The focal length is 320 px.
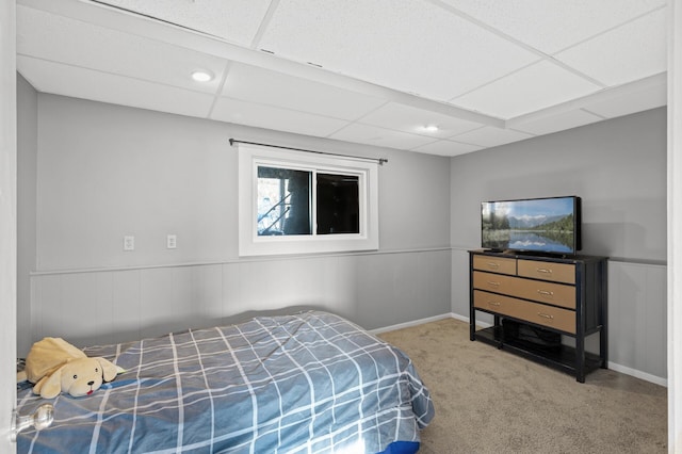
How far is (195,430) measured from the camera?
1.40 meters

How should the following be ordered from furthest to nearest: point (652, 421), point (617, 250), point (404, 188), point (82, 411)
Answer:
point (404, 188) > point (617, 250) > point (652, 421) > point (82, 411)

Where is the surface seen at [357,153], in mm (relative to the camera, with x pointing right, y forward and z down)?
(189, 3676, -836)

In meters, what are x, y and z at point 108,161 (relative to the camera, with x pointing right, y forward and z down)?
(-1.79, 2.47, -0.50)

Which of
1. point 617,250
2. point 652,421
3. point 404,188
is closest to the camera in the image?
point 652,421

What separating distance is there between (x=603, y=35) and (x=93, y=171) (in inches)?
133

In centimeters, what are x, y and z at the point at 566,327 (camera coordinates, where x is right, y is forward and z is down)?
(195, 278, 87)

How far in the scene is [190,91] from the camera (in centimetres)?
224

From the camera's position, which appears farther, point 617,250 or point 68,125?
point 617,250

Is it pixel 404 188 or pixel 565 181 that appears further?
pixel 404 188

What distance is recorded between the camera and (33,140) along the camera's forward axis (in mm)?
2195

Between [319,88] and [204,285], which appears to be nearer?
[319,88]

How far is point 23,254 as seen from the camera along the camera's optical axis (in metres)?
2.07

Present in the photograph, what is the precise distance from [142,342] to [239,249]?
1.06 m

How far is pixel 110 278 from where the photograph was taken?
2.46 m

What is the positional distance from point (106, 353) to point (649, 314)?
410 centimetres

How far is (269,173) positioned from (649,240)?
11.2ft

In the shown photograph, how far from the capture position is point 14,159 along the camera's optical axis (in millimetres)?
624

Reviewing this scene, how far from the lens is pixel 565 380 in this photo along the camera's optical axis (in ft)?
8.84

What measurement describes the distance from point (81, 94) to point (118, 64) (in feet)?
2.26

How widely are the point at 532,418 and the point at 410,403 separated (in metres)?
0.96

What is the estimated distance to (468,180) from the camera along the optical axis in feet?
13.9

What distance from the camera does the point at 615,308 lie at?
288 centimetres
